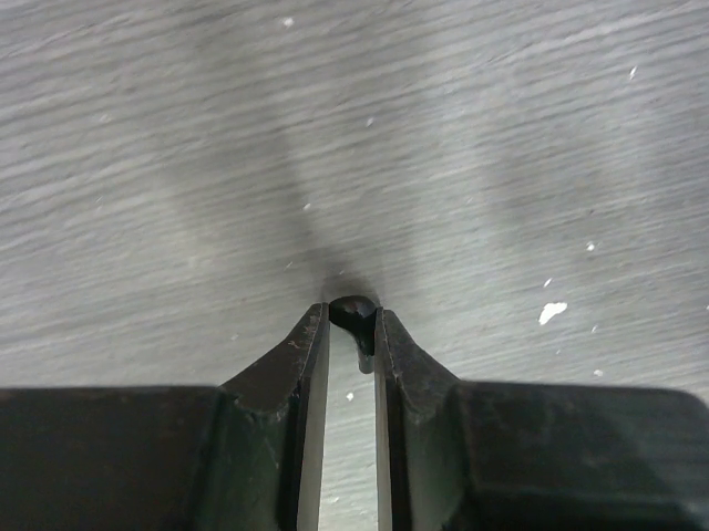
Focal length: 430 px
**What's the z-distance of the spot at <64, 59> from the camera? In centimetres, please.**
It's roughly 12.1 cm from the lens.

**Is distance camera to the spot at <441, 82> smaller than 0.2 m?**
Yep.

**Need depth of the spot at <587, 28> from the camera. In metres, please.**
About 0.123 m from the camera.

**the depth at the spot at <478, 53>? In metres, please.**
Approximately 0.125 m.

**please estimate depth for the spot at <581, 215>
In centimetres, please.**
The camera is 14.5 cm from the spot at <581, 215>.

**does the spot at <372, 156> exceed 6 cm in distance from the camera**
Yep.

